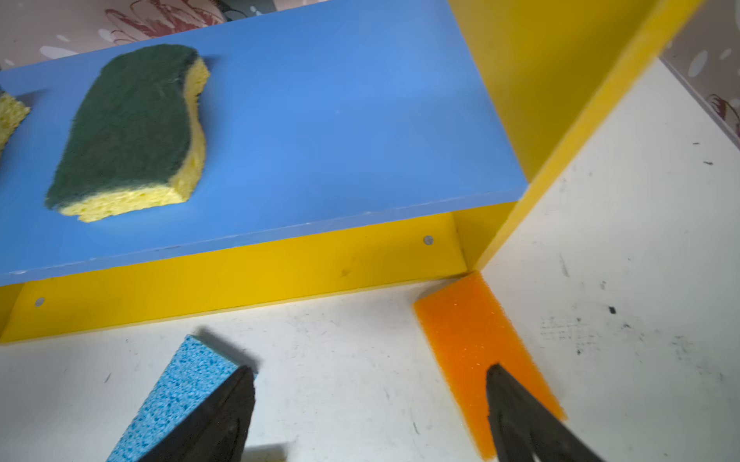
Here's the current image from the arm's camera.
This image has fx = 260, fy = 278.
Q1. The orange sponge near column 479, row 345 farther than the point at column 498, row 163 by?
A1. Roughly 78 mm.

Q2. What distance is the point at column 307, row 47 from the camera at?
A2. Roughly 196 mm.

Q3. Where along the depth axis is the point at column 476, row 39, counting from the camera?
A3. Roughly 160 mm.

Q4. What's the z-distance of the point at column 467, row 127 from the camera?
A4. Roughly 148 mm.

